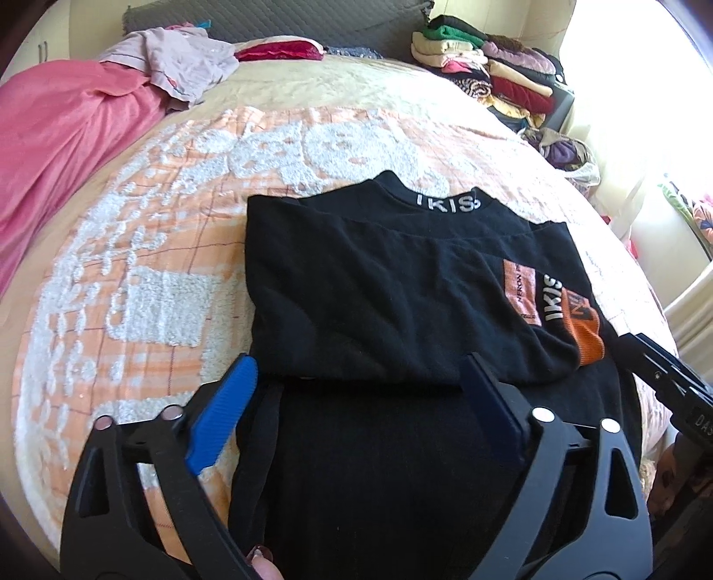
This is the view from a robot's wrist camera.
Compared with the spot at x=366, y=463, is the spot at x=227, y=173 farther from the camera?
yes

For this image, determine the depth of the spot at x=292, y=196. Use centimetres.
about 27.6 cm

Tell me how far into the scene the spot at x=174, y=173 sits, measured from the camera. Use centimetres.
about 29.1 cm

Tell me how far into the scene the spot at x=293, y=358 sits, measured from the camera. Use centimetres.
about 14.9 cm

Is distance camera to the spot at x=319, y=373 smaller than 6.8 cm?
no

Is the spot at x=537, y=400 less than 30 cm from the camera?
yes

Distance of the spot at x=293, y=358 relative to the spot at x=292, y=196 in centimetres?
about 18.8 cm

